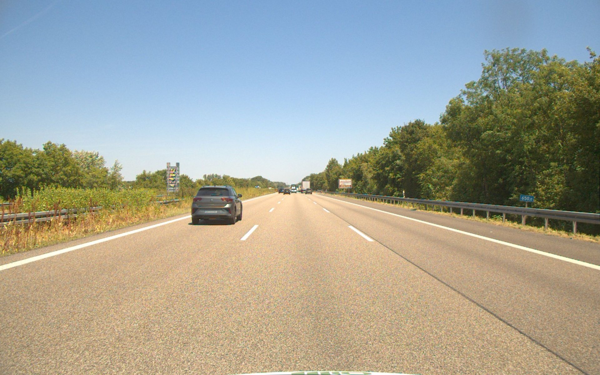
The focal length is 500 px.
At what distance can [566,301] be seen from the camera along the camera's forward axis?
6890 millimetres

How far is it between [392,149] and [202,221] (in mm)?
52264

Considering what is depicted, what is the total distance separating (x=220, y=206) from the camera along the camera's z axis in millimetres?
18404

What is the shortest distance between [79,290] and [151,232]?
380 inches

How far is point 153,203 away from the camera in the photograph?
85.4ft

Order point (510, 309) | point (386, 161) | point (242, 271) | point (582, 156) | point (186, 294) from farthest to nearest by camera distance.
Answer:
point (386, 161) > point (582, 156) > point (242, 271) > point (186, 294) > point (510, 309)

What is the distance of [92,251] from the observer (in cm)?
1182

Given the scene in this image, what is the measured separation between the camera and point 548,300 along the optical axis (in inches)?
273

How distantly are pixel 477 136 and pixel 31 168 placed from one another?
166ft

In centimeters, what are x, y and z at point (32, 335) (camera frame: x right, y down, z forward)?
(-279, 148, 517)

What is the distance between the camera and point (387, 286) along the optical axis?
7.84m

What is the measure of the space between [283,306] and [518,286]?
3.86 metres

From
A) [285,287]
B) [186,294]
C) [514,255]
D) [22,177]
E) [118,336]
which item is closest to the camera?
[118,336]

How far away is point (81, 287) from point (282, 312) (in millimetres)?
3357

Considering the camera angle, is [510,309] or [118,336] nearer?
[118,336]

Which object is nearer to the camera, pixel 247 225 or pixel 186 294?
pixel 186 294

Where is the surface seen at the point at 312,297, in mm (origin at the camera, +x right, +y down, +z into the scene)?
(100, 1491, 6977)

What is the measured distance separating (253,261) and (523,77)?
27.8m

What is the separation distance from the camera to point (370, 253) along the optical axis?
468 inches

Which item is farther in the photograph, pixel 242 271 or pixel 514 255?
pixel 514 255

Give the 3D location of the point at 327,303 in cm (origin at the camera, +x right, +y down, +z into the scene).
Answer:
(31, 151, 668)

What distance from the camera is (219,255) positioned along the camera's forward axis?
37.3ft

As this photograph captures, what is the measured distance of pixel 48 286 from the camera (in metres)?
7.67
